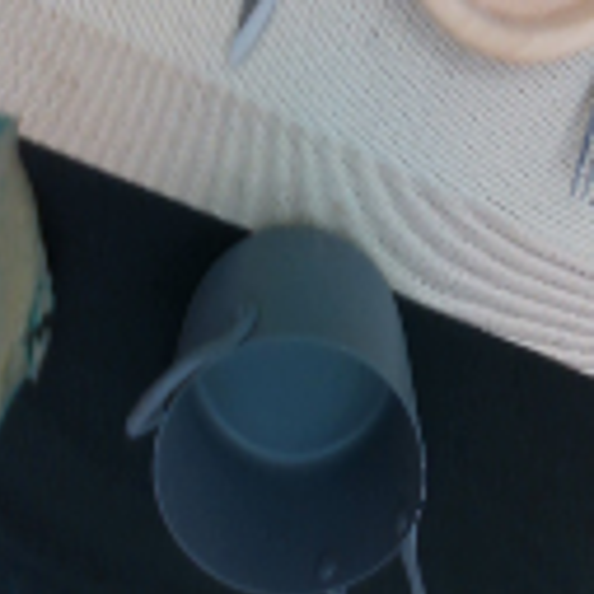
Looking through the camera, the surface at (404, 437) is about 11.1 in away.
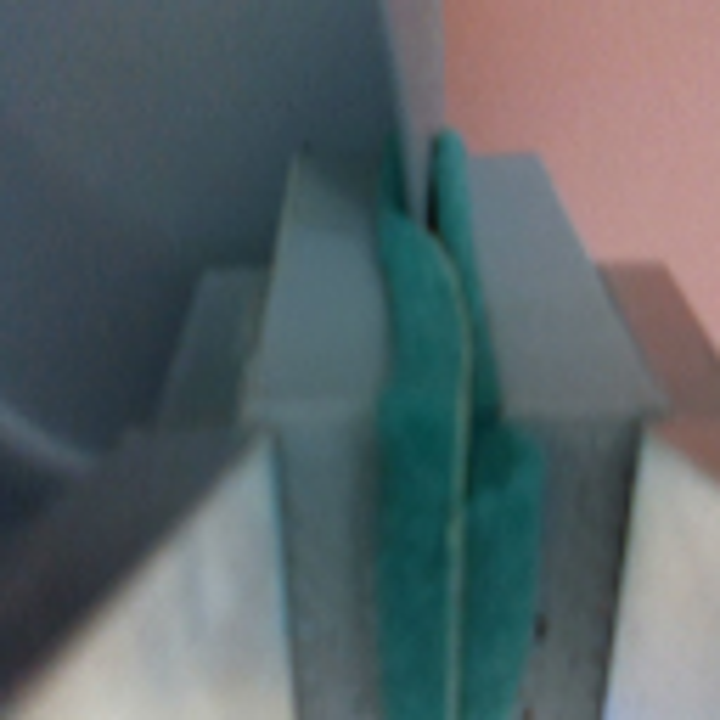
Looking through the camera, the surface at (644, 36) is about 7.2 in away.
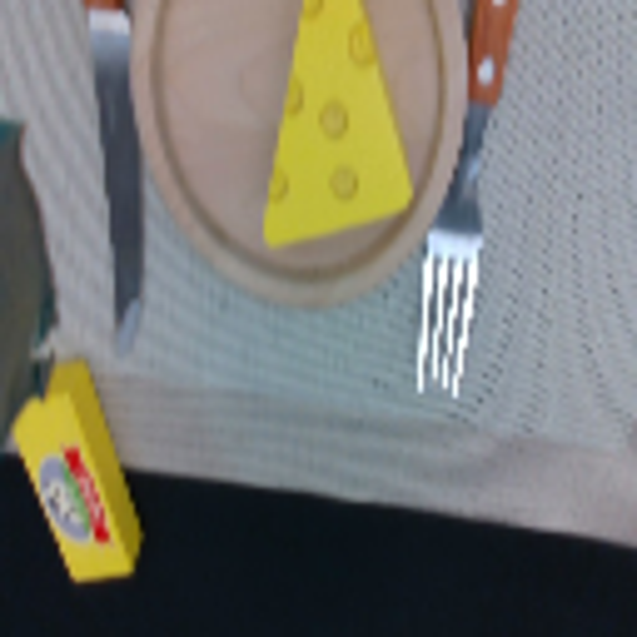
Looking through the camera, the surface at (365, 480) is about 12.5 in away.
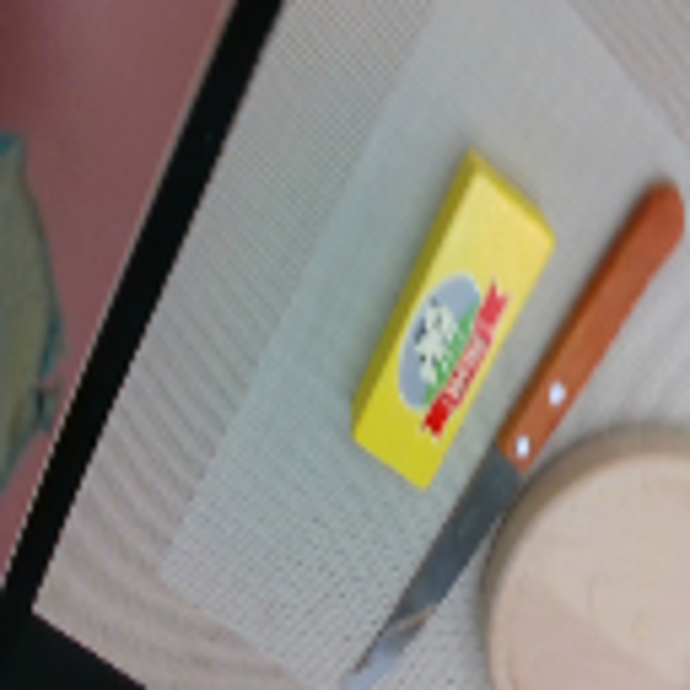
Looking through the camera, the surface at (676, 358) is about 10.2 in away.
